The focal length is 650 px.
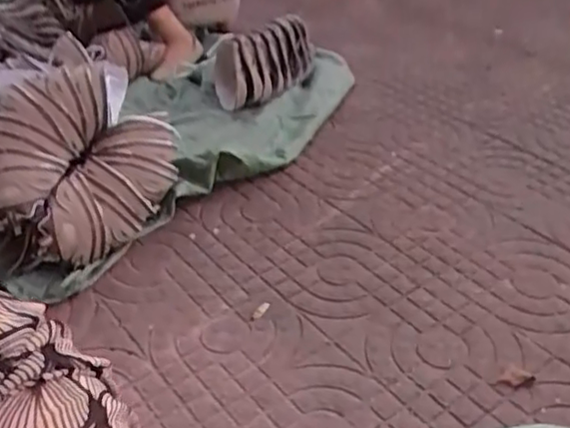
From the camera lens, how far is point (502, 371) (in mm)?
987

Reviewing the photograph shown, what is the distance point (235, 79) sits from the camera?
5.898 ft

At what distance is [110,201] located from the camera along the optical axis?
1218 mm

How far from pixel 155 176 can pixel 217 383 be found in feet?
1.501

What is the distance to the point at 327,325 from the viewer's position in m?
1.110

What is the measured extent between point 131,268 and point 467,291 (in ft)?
2.055

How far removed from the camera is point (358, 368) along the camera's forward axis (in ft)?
3.322

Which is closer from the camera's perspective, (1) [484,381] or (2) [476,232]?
(1) [484,381]

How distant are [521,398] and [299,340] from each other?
1.156 ft

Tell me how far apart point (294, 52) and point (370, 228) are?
2.702ft

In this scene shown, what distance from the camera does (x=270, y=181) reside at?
4.879ft

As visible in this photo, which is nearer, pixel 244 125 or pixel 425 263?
pixel 425 263

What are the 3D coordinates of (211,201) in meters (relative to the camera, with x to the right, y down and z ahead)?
(-0.158, -0.027, 1.392)

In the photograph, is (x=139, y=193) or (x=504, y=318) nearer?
(x=504, y=318)

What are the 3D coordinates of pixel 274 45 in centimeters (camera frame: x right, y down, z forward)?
(-3.2, -49.6, 190.3)

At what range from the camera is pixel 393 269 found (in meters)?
1.195

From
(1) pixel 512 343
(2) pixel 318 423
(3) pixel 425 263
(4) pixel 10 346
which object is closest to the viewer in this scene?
(4) pixel 10 346

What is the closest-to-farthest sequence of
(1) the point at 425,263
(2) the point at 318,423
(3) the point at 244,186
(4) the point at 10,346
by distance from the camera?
1. (4) the point at 10,346
2. (2) the point at 318,423
3. (1) the point at 425,263
4. (3) the point at 244,186

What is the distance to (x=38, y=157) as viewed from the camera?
45.79 inches

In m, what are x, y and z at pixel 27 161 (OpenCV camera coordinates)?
(-0.450, -0.092, 1.151)

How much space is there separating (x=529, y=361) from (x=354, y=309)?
0.297m

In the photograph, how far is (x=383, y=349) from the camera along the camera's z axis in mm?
1044

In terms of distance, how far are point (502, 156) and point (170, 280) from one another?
32.33 inches
